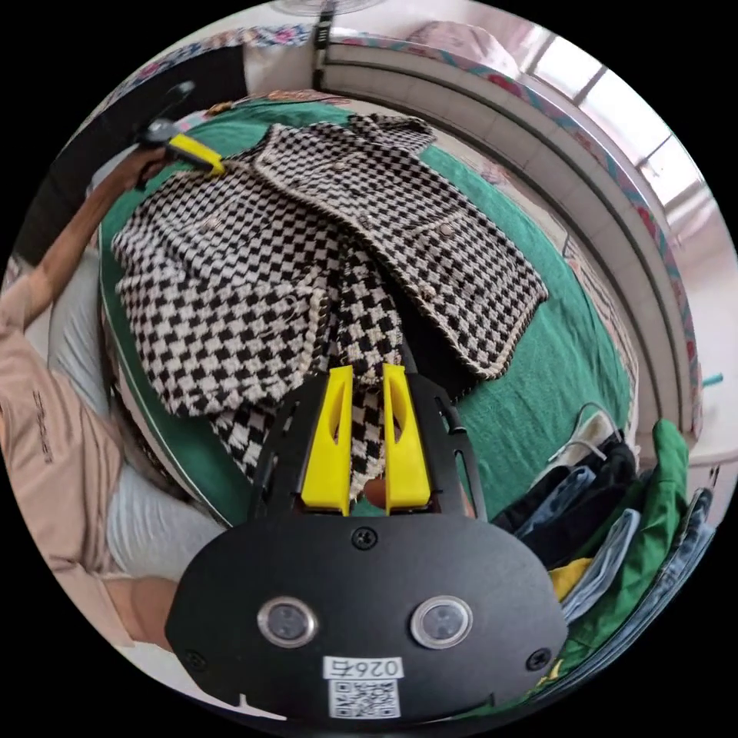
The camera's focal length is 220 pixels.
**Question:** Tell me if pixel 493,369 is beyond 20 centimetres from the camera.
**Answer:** yes

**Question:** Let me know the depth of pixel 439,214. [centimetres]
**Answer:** 33.7 centimetres

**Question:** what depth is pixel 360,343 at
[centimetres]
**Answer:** 25.4 centimetres

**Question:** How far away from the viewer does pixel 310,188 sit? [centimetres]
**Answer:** 28.6 centimetres

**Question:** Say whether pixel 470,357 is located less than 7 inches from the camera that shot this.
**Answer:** no

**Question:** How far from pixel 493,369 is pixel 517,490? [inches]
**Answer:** 9.3 inches

